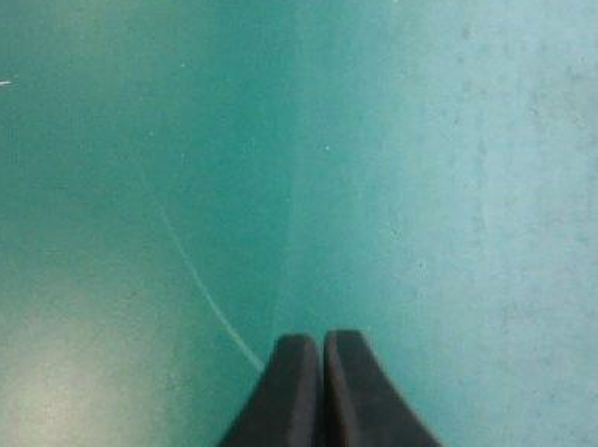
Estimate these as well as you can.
(1) Please report the distance between the lens and point x=324, y=61. Use cm. Digits only.
Solution: 29
(2) Depth to point x=163, y=398, please. Use cm. Digits only.
Solution: 28
(3) quick q: point x=429, y=20 under 50 centimetres from the cam?
Solution: Yes.
